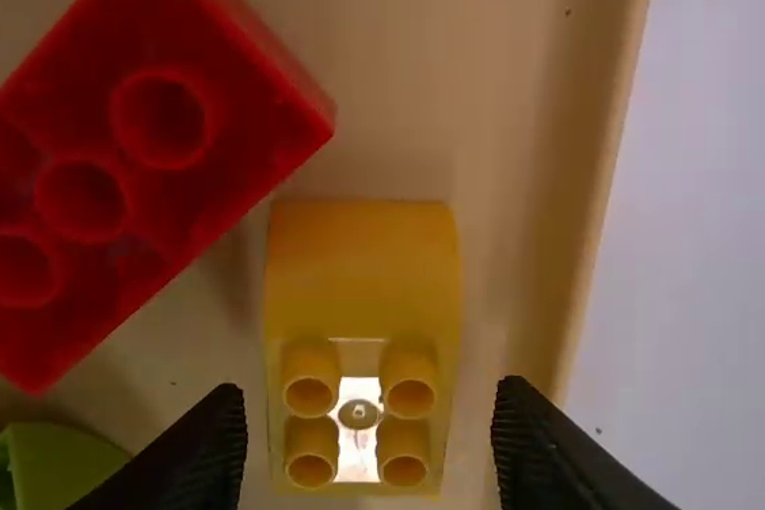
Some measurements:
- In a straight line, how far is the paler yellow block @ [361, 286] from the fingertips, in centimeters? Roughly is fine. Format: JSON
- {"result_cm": 3}
